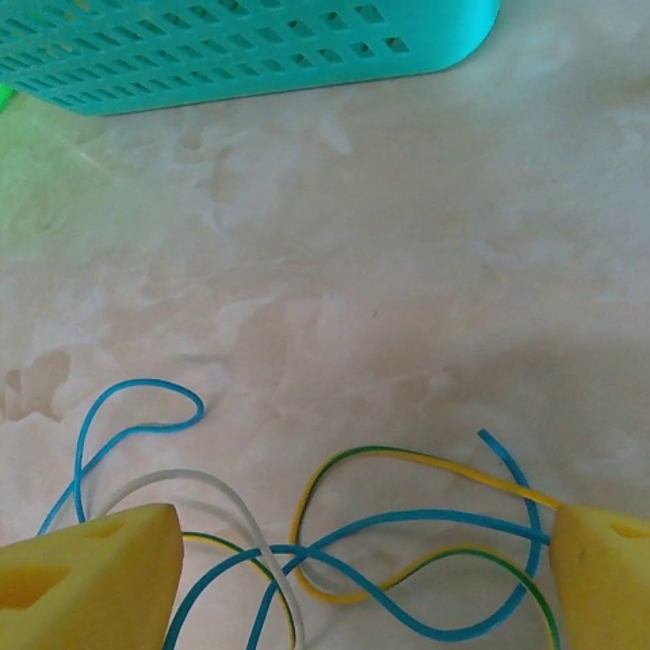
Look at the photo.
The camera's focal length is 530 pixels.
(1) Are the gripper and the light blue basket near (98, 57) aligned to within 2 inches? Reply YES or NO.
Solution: NO
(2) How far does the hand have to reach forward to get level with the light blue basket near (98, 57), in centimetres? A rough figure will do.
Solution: 12
